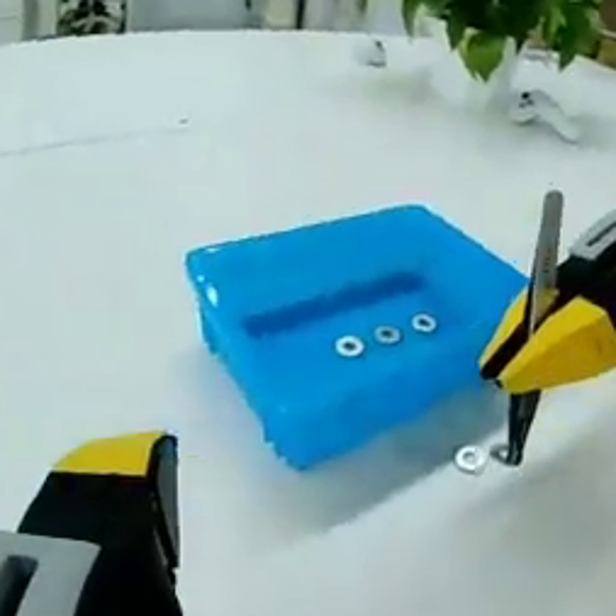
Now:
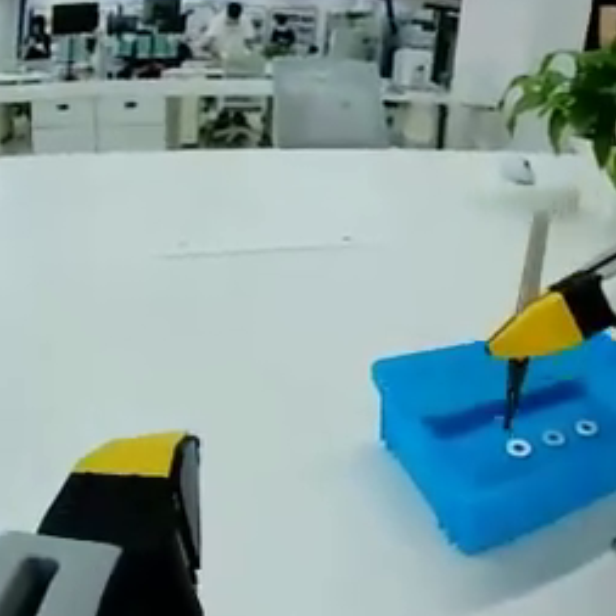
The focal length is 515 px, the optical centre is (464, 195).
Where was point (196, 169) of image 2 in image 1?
[50, 61]
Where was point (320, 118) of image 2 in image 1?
[177, 1]
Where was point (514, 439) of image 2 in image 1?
[345, 336]
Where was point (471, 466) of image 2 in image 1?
[298, 369]
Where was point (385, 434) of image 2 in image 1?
[207, 335]
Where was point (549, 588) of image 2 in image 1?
[388, 505]
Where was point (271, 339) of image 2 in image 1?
[100, 236]
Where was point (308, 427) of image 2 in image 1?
[133, 331]
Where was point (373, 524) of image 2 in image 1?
[200, 438]
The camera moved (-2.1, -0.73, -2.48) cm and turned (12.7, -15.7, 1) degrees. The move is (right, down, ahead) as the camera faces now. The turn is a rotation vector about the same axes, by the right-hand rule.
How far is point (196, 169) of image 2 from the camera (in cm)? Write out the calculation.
Same point in image 1: (50, 61)
Lens distortion: too large to triangulate
Depth by eye: about 84.9 cm
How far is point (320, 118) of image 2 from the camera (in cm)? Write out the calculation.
Same point in image 1: (177, 1)
Lens distortion: too large to triangulate
Depth by eye: about 179.2 cm
